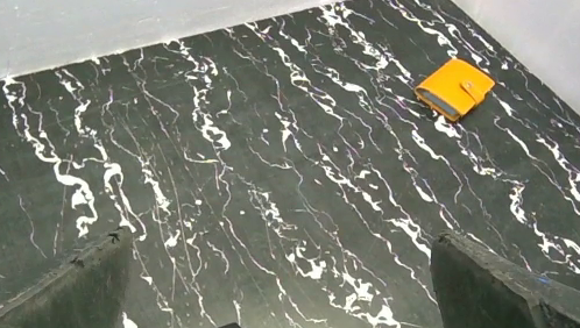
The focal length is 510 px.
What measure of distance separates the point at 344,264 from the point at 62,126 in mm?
356

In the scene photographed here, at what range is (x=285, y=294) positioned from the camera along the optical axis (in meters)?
0.502

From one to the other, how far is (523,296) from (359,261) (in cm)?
45.9

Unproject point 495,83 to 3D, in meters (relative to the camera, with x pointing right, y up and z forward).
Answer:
(0.320, 0.126, 0.787)

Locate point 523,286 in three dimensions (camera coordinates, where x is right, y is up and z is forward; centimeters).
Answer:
(4.6, -2.4, 9.7)

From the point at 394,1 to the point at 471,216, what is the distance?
1.423 feet

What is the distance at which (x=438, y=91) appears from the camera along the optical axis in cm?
71.1

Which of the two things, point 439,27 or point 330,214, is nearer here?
point 330,214

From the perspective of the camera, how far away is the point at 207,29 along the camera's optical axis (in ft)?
2.396

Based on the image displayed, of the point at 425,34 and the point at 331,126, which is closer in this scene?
the point at 331,126

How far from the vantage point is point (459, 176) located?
0.649 metres

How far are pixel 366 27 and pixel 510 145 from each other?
288 millimetres

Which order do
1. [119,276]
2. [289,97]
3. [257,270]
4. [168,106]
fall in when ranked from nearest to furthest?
[119,276], [257,270], [168,106], [289,97]

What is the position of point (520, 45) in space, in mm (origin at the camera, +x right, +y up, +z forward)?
(394, 202, 865)

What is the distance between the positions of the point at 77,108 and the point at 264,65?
0.833ft

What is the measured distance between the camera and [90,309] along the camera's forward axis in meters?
0.118

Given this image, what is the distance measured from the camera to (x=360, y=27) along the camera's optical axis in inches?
31.71

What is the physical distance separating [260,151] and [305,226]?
112 mm

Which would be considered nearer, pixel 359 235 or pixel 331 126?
pixel 359 235

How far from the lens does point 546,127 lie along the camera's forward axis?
74.5 cm

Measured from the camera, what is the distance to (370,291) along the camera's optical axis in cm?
52.3

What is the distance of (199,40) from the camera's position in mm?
713

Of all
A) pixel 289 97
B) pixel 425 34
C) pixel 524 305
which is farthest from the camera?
pixel 425 34
